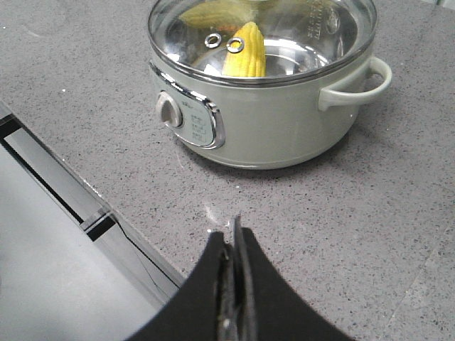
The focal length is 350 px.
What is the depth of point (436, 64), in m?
0.52
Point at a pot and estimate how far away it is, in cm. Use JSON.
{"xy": [270, 106], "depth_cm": 31.7}
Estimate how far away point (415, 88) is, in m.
0.49
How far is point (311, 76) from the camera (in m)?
0.30
